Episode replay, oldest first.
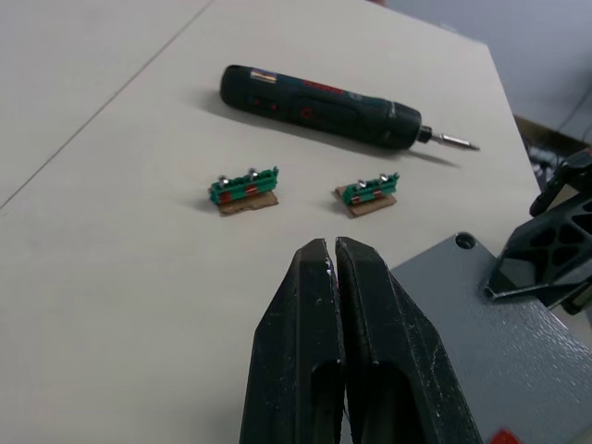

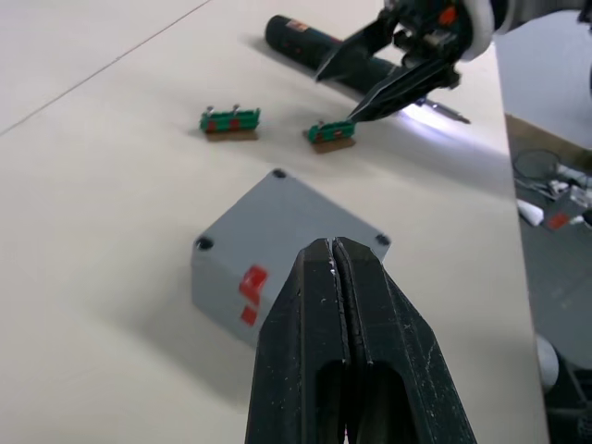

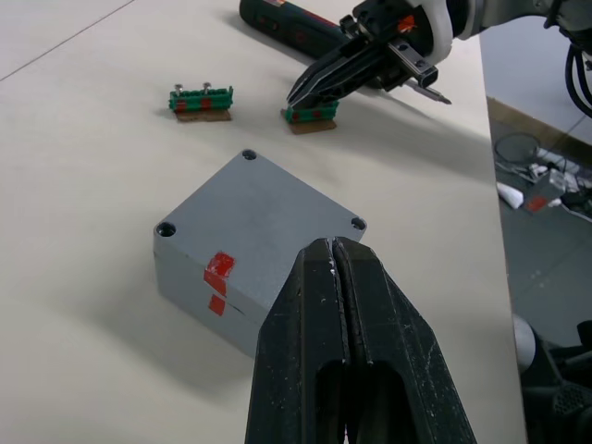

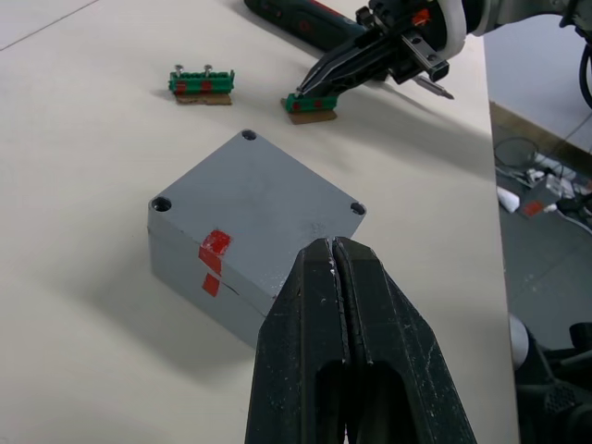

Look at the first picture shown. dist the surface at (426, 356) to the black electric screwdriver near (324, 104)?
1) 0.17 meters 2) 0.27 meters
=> 2
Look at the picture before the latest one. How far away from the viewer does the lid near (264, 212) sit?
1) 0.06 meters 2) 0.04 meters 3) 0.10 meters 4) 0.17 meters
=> 4
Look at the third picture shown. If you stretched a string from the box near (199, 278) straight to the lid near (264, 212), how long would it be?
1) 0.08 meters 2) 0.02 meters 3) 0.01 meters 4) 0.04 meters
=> 4
